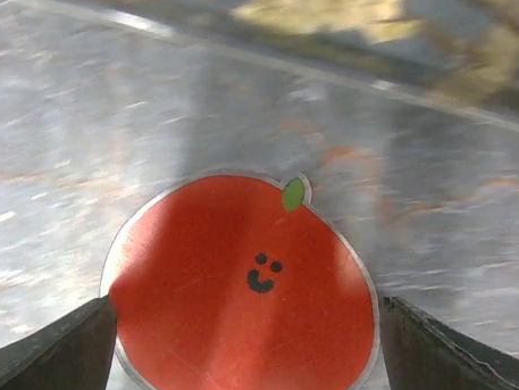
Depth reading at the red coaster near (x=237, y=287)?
150 mm.

